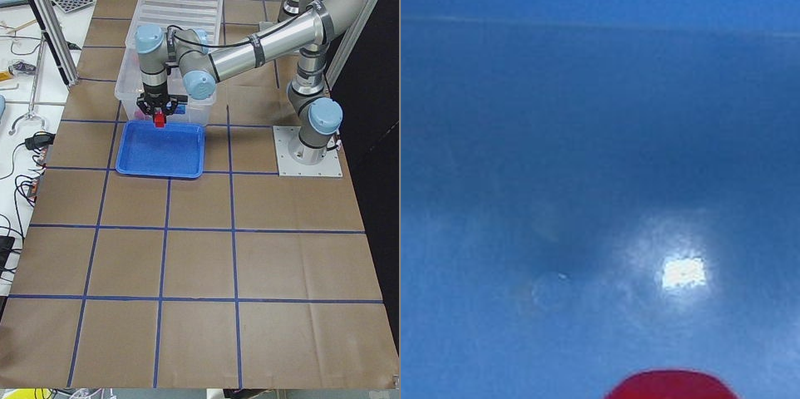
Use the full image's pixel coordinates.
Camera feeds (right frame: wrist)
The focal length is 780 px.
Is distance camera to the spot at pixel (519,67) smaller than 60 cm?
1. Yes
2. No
1
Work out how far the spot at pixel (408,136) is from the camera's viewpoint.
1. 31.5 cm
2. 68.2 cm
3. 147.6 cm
1
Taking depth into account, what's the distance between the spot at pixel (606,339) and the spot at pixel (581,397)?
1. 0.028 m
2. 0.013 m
1
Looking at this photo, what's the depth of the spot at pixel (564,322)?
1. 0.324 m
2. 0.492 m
1
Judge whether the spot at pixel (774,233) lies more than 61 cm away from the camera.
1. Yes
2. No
2
